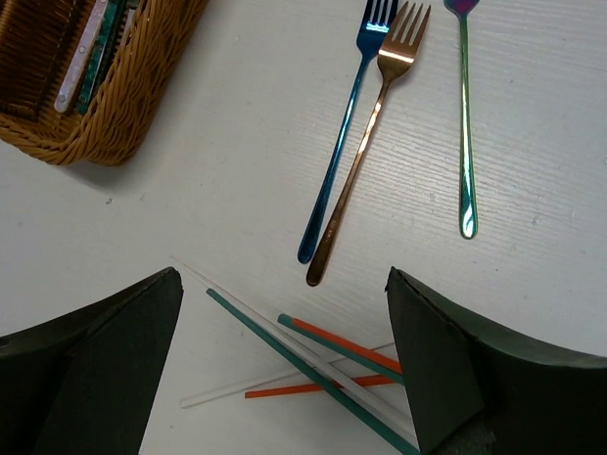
What distance is pixel x=297, y=142 from the camera at?
Answer:
approx. 29.0 centimetres
Which one is closer to the lens, pixel x=347, y=268 or pixel x=142, y=334, in this image?
Answer:
pixel x=142, y=334
Which lies at a shorter distance from the camera: pixel x=7, y=439 or pixel x=272, y=201?
Answer:
pixel x=7, y=439
